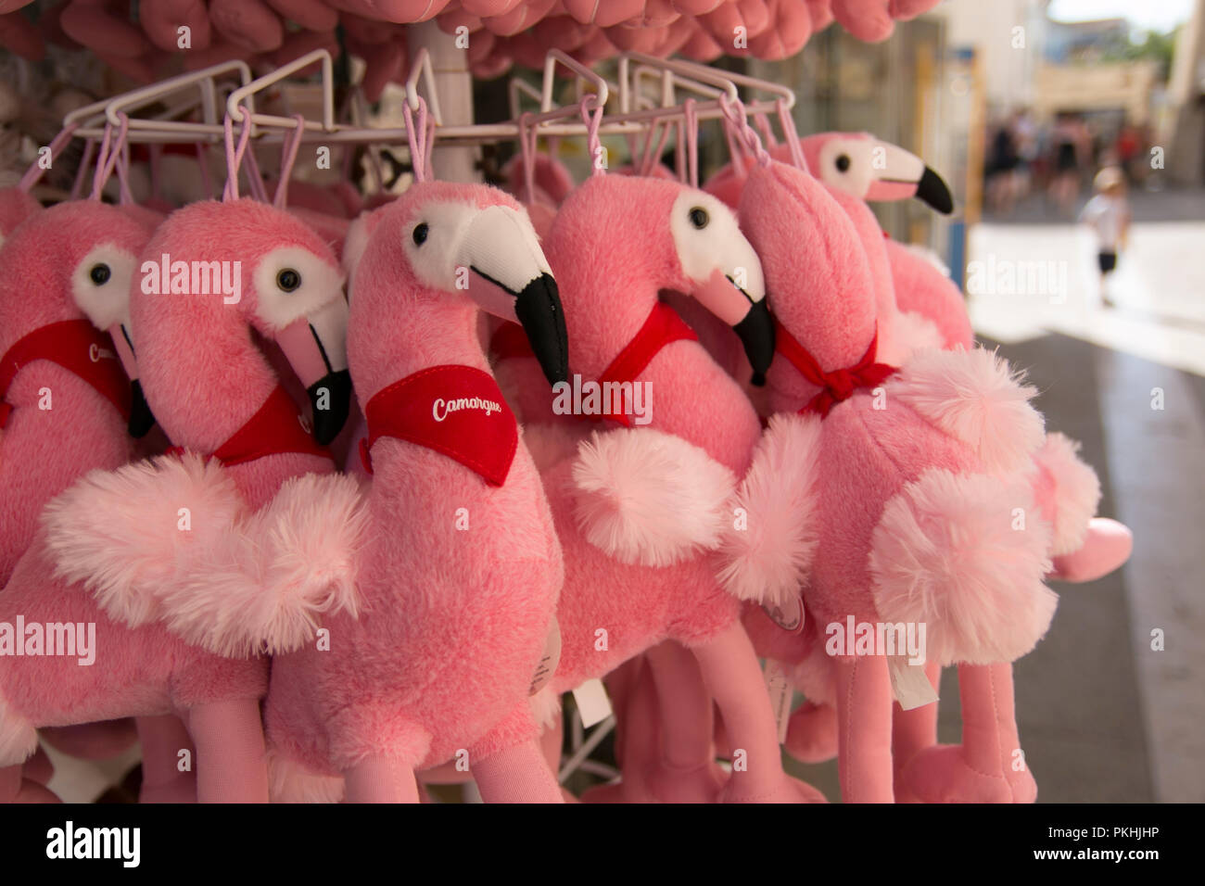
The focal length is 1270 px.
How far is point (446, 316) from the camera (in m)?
0.51
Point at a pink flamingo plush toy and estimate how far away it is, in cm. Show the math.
Location: (896, 501)
Opposite edges: (795, 169), (983, 796)
Size in pixels = √((983 - 795)² + (796 - 169)²) = 655 px
True size ≈ 27.9 cm
Depth = focal length × true size / size in pixels = 1270 × 27.9 / 655 = 54.1 cm
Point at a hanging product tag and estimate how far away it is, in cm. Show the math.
Location: (779, 694)
Opposite edges: (774, 658), (784, 740)
Size in pixels = √((784 - 774)² + (740 - 658)²) = 83 px
True size ≈ 4.2 cm
Depth = focal length × true size / size in pixels = 1270 × 4.2 / 83 = 64.3 cm
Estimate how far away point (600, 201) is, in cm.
54.6
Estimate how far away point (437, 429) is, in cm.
49.8
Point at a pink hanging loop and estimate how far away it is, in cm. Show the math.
Location: (288, 161)
Opposite edges: (278, 208), (299, 115)
Size in pixels = √((299 - 278)² + (208 - 115)²) = 95 px
True size ≈ 4.4 cm
Depth = focal length × true size / size in pixels = 1270 × 4.4 / 95 = 58.8 cm
